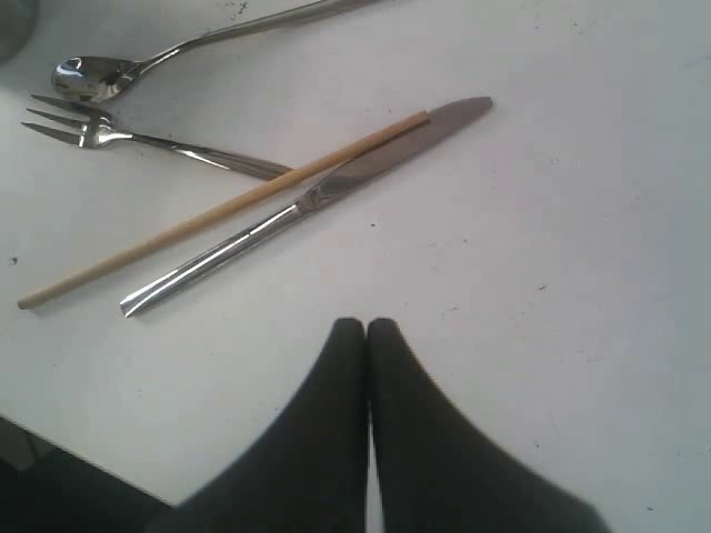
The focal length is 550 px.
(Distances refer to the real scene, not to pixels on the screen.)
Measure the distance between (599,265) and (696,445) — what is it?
8.0cm

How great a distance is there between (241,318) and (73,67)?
176 mm

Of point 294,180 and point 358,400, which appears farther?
point 294,180

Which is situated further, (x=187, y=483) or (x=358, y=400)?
(x=187, y=483)

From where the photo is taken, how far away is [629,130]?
0.251m

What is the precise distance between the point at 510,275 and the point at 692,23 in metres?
0.145

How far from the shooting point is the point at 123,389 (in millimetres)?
278

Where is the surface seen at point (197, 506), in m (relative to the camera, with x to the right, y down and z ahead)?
(-0.017, 0.029, 0.060)

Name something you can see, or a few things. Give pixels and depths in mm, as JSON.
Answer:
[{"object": "spoon", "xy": [90, 76], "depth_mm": 311}]

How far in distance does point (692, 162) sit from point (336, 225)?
16.3 centimetres

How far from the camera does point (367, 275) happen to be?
10.38 inches

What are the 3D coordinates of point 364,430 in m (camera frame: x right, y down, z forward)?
(0.002, 0.032, 0.095)

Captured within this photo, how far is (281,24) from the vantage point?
298 mm

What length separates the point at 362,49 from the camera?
285mm

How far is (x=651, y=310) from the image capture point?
0.235 m

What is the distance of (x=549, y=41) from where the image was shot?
26.7 centimetres

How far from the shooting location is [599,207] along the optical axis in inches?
9.74

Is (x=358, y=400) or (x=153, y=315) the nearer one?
(x=358, y=400)
